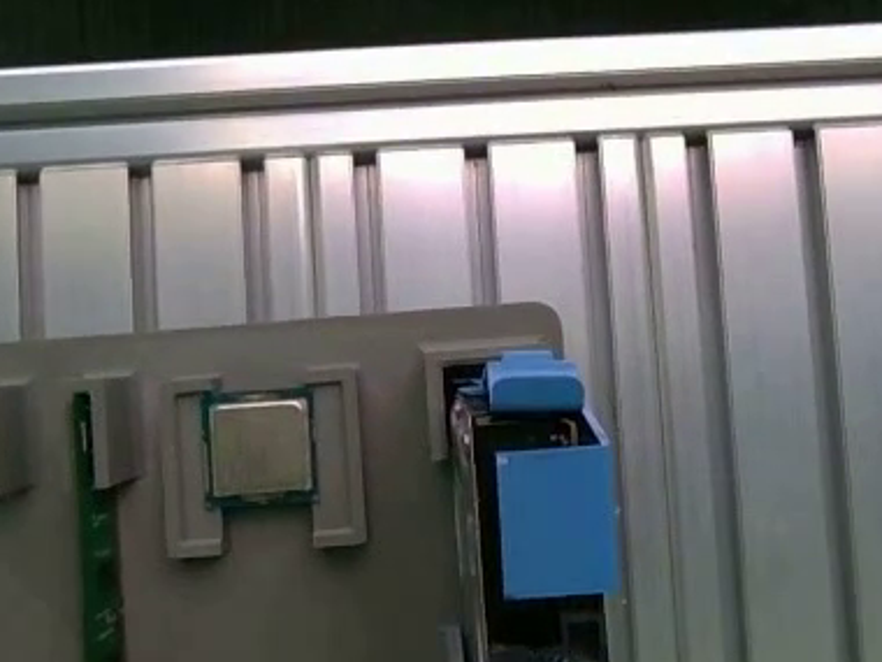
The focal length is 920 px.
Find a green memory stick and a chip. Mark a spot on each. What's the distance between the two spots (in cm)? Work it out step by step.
Green memory stick: pixel (94, 605), depth: about 28.3 cm
Chip: pixel (261, 449), depth: about 29.6 cm
Gap across the image: about 6.8 cm
Depth gap = 29.6 - 28.3 = 1.3 cm
Total distance = sqrt(gap across the image^2 + depth gap^2) = sqrt(6.8^2 + 1.3^2) = 6.9 cm
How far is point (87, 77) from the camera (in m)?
0.321
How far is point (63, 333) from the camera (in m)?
0.315
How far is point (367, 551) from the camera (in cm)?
30.6
